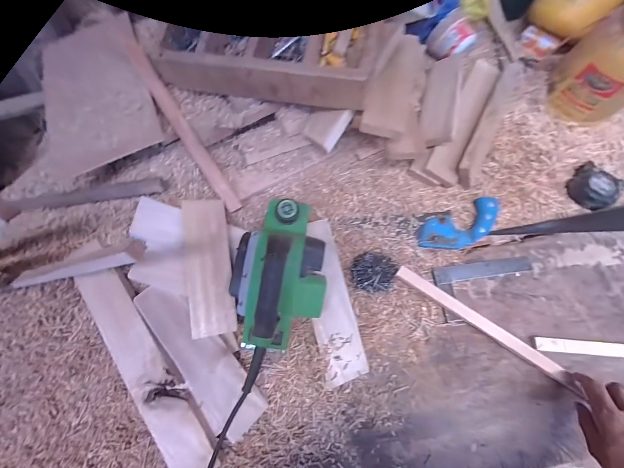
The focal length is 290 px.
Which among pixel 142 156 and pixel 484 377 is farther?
pixel 142 156

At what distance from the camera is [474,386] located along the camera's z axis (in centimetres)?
48.9

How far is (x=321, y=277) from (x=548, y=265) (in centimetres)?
44.5

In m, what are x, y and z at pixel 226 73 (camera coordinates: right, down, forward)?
(-0.143, -0.270, 0.483)

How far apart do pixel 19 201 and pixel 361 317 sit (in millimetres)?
787

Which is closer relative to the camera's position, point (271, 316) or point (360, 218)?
point (271, 316)

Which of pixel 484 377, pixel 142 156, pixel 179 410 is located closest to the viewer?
pixel 179 410

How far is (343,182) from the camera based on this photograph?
0.597m

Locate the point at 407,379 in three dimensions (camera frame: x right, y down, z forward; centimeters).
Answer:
(16.3, 25.0, 49.3)

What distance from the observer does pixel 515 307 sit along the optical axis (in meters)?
0.523

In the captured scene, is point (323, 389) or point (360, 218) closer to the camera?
point (323, 389)

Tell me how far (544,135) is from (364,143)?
1.324ft

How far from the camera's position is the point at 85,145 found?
1.665ft

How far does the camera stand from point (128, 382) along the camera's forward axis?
18.29 inches

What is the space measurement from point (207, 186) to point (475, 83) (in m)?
0.594

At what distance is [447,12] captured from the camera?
24.44 inches

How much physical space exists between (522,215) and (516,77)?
12.53 inches

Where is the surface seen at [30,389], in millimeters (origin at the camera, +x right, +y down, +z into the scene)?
(-486, 270, 496)

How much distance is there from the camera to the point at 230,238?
529 mm

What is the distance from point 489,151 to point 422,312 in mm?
383

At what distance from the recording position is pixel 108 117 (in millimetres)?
533

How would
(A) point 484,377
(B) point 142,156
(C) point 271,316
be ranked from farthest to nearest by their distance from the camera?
(B) point 142,156 > (A) point 484,377 > (C) point 271,316

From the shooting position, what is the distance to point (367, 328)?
518mm
